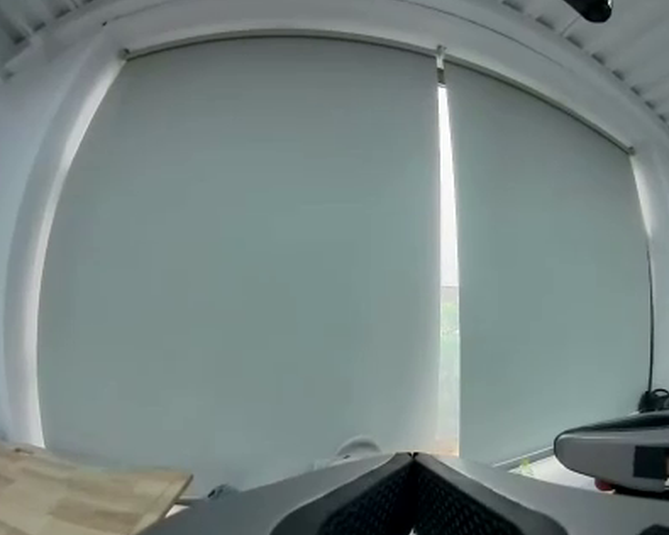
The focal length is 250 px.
**Question:** Which lies at a shorter distance from the camera: the surface at [263, 505] or the surface at [529, 415]?
**Answer:** surface at [263, 505]

**Question:** Going by depth from the camera, is the surface at [530, 127] the nearer one relative to the surface at [476, 405]?
**Answer:** no

**Question:** Depth of the surface at [310, 276] from the viewer in cm? Leave out the unit.
**Answer:** 90.8

**Question:** If you stretched a string from the surface at [530, 127] straight to the surface at [320, 334], how long would it be in cm? Leave out the unit.
**Answer:** 150.4

**Question:** Compute the depth of the surface at [307, 280] in camera coordinates. [cm] Leave out the unit.
**Answer:** 90.5

